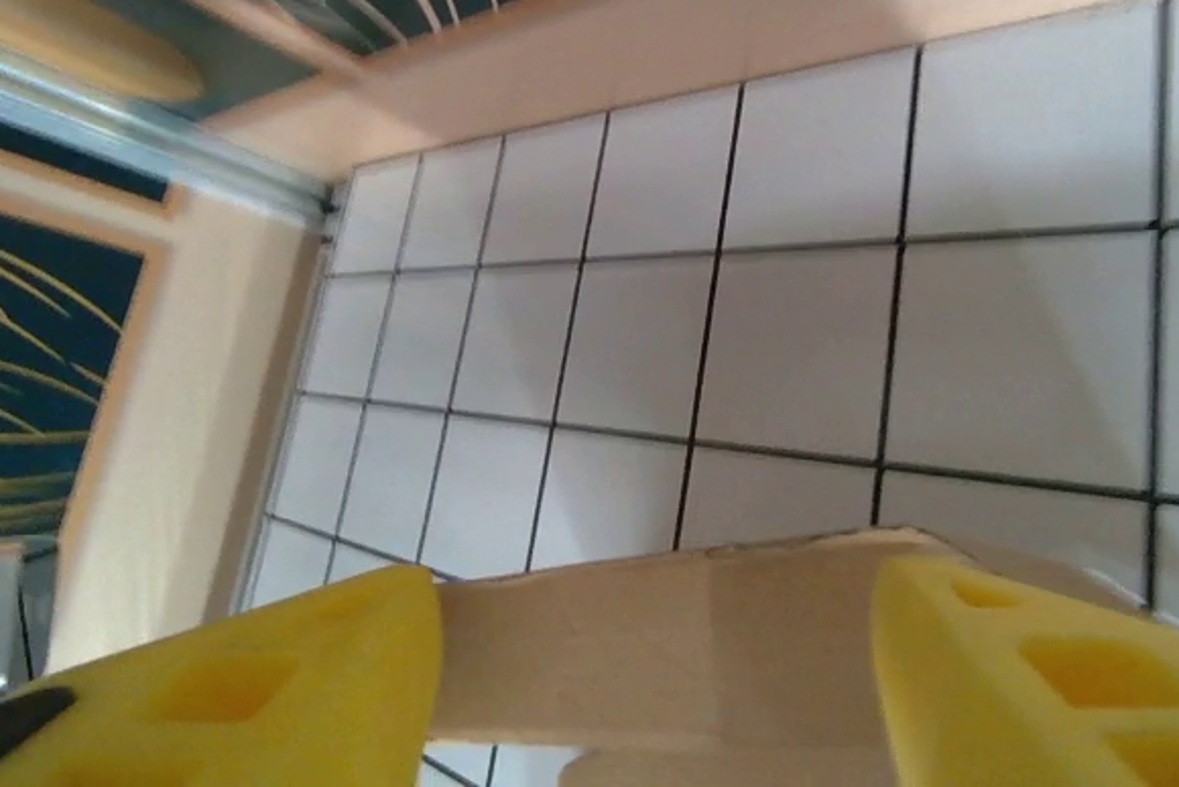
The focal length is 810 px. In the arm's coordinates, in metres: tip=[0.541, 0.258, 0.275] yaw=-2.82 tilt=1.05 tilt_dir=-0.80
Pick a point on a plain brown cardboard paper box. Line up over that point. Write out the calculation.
Plain brown cardboard paper box: at (720, 655)
Spot straight below the gripper: (1100, 641)
Offset right in the picture ≈ -0.060 m
Offset up in the picture ≈ -0.003 m
Picture right, in the arm's axes = (cos(yaw), sin(yaw)) = (cos(-2.82), sin(-2.82)) = (-0.949, -0.316)
Picture up, in the arm's axes = (-sin(yaw), cos(yaw)) = (0.316, -0.949)
Move = offset right × picture right + offset up × picture up = -0.060 × (-0.949, -0.316) + (-0.003) × (0.316, -0.949) = (0.056, 0.022) m
New position = tip + move = (0.541, 0.258) + (0.056, 0.022) = (0.597, 0.280) m
Length of the move = √(0.056² + 0.022²) = 0.060 m
Lined up before moving (within 0.02 m)? 0.060 ≥ 0.02, so no
